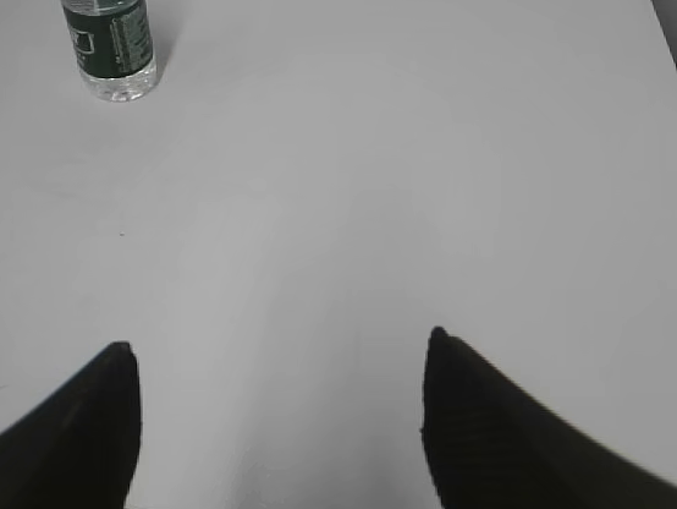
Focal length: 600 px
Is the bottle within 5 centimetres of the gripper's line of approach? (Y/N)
N
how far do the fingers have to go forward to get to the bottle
33.8 centimetres
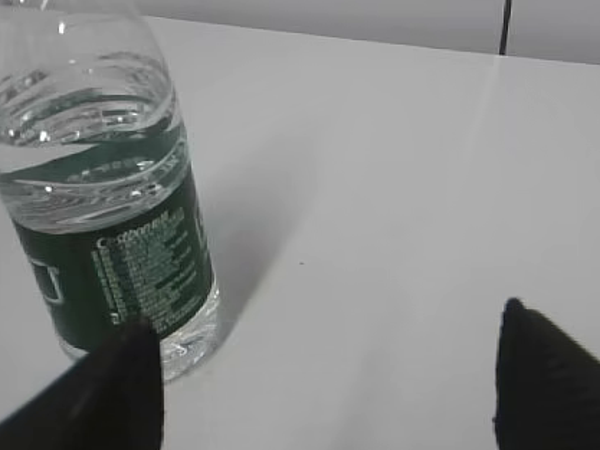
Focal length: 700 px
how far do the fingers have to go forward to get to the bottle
8.9 centimetres
